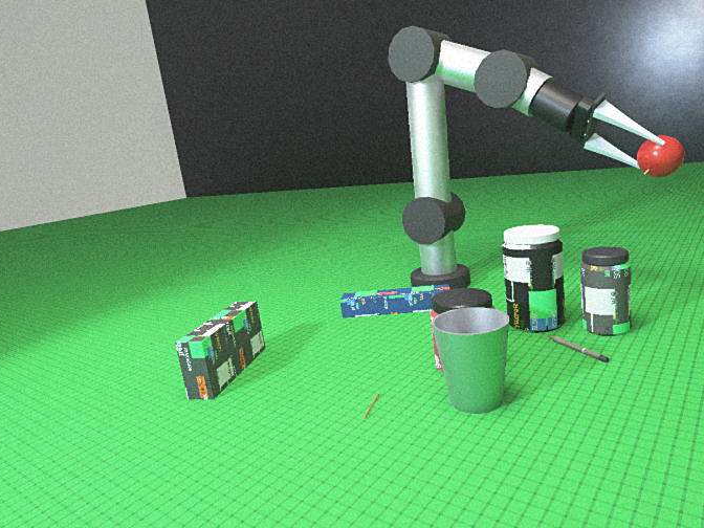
Work out how far the jar located at <534, 278> is from the box located at <220, 350>. Report lengths in centimeters. No need to be exact. Say it as you would aloud.
=> Forty-six centimetres.
Work out how far the surface at <288, 525> is from the cup located at <473, 356>. Report lengths in centimeters. No need to be exact. Say it as you would aloud.
=> Twenty-four centimetres.
Work out how far the surface at <610, 382> is from the surface at <59, 324>. Report lengths in centimeters. No need to be exact. Say it as you would aloud.
=> One hundred fourteen centimetres.
Work out how far the surface at <143, 461> is from the surface at <517, 291>. Report lengths in centimeters. No need to be exact. Say it as you would aloud.
=> Fifty-four centimetres.
Work out how far the surface at <554, 278> is from the surface at <574, 104>. Report lengths in centimeters. No need to be exact. Say it as you would aloud.
=> Thirty centimetres.
Work out how far the jar located at <534, 278> is from the camera's viewpoint. Report lengths in centimeters. No need to be exact. Say it as you would aloud.
=> Seventy-three centimetres.
please estimate depth for the cup located at <473, 356>
Report lengths in centimeters. No need to be exact. Say it as you would aloud.
=> Fifty-four centimetres.
What depth does the camera see the box located at <220, 350> at? Report lengths in centimeters. No need to be exact. Say it as you would aloud.
=> Seventy-one centimetres.
